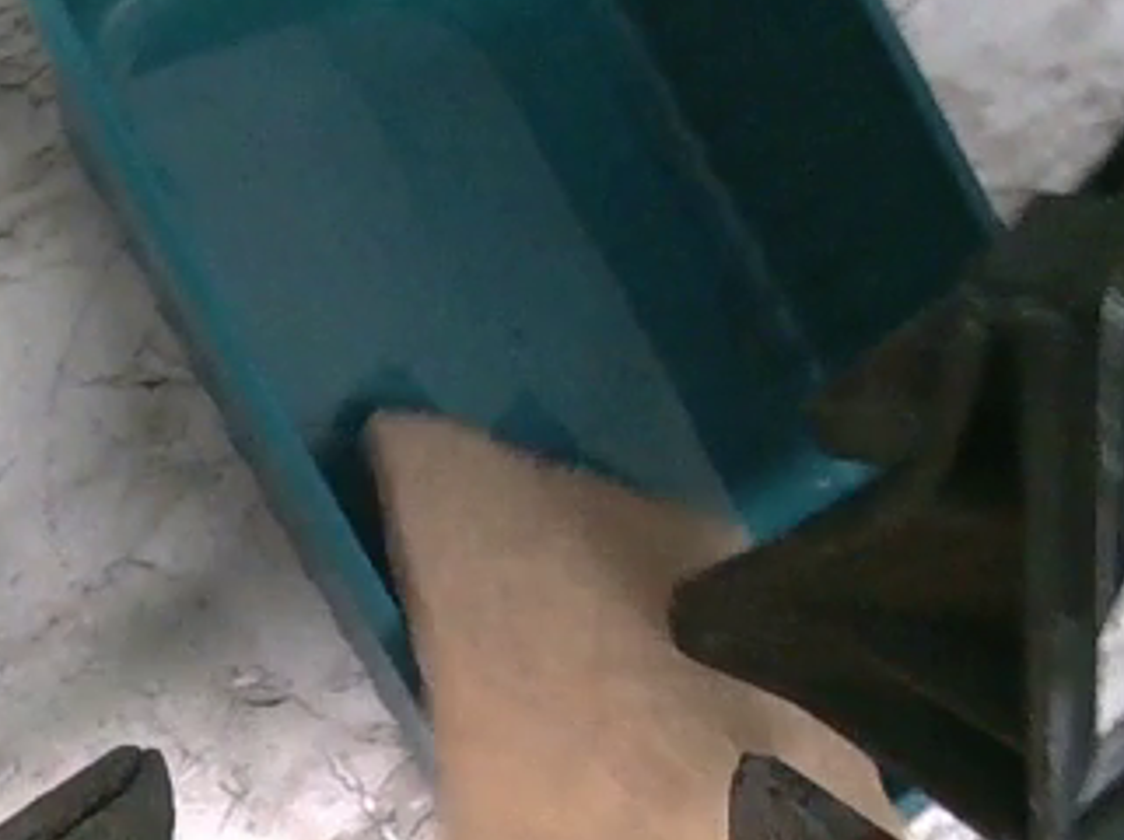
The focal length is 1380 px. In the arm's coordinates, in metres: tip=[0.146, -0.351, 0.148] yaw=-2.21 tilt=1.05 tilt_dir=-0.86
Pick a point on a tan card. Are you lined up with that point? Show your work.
Tan card: at (569, 754)
Spot straight below the gripper: (191, 787)
Offset right in the image ≈ 0.052 m
Offset up in the image ≈ 0.005 m
Image right, in the arm's axes = (cos(yaw), sin(yaw)) = (cos(-2.21), sin(-2.21)) = (-0.597, -0.803)
Image up, in the arm's axes = (-sin(yaw), cos(yaw)) = (0.803, -0.597)
Move = offset right × image right + offset up × image up = 0.052 × (-0.597, -0.803) + 0.005 × (0.803, -0.597) = (-0.027, -0.045) m
Goal = tip + move = (0.146, -0.351) + (-0.027, -0.045) = (0.119, -0.396) m
Length of the move = √((-0.027)² + (-0.045)²) = 0.052 m
Lined up (within 0.02 m)? 0.052 ≥ 0.02, so no
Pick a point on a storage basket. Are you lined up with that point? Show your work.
Storage basket: at (397, 190)
Spot straight below the gripper: (191, 787)
Offset right in the image ≈ 0.044 m
Offset up in the image ≈ 0.135 m
Image right, in the arm's axes = (cos(yaw), sin(yaw)) = (cos(-2.21), sin(-2.21)) = (-0.597, -0.803)
Image up, in the arm's axes = (-sin(yaw), cos(yaw)) = (0.803, -0.597)
Move = offset right × image right + offset up × image up = 0.044 × (-0.597, -0.803) + 0.135 × (0.803, -0.597) = (0.082, -0.116) m
Goal = tip + move = (0.146, -0.351) + (0.082, -0.116) = (0.228, -0.467) m
Length of the move = √(0.082² + (-0.116)²) = 0.142 m
Lined up (within 0.02 m)? 0.142 ≥ 0.02, so no
